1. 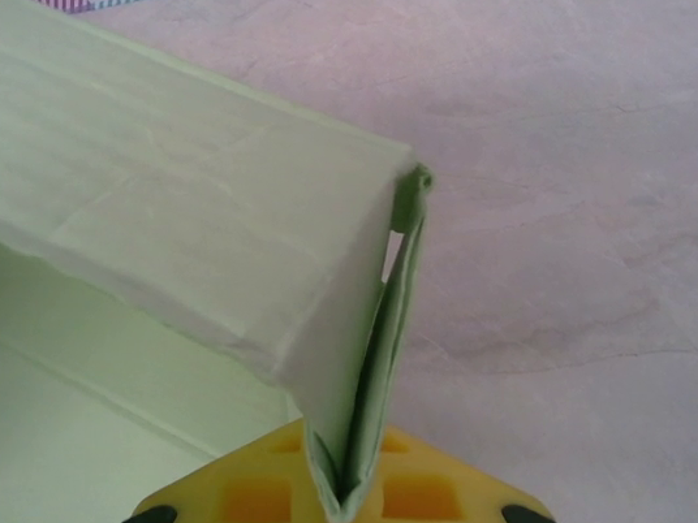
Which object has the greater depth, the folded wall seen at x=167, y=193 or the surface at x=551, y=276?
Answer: surface at x=551, y=276
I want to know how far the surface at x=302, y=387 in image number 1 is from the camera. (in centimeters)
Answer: 5.8
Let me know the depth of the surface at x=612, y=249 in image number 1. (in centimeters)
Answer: 24.3
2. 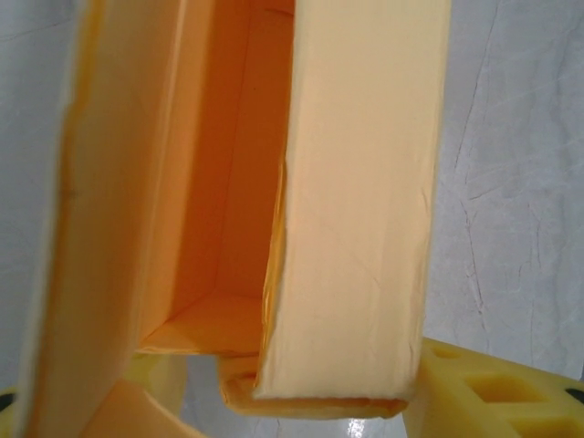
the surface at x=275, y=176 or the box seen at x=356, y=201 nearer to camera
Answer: box seen at x=356, y=201
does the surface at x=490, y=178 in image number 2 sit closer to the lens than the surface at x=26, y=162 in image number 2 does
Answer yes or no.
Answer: no
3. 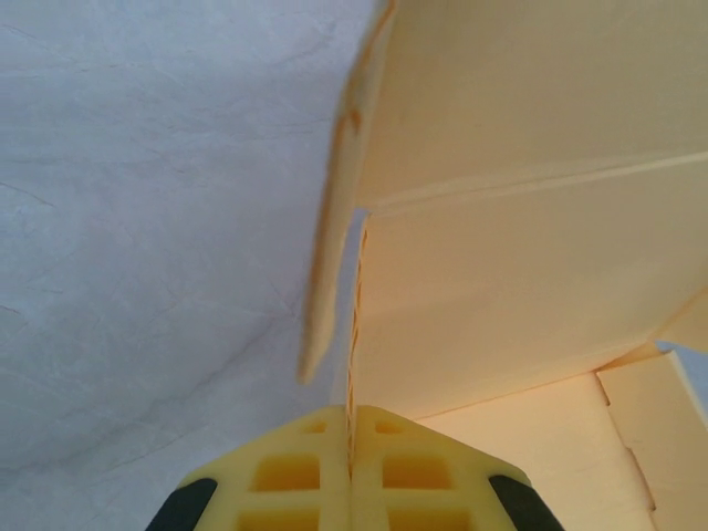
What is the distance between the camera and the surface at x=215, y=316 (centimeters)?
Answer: 20.1
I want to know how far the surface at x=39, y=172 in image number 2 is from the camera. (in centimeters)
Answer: 16.1
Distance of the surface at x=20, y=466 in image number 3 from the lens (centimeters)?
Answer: 16.7
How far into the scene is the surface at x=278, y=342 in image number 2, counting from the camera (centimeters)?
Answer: 6.2
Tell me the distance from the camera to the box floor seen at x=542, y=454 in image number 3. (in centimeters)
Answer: 19.3
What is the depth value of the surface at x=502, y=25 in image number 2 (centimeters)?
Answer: 19.7
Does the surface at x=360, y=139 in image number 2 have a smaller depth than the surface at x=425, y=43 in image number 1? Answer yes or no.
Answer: yes
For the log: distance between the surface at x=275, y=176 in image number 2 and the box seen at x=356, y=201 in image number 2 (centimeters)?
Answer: 10.4
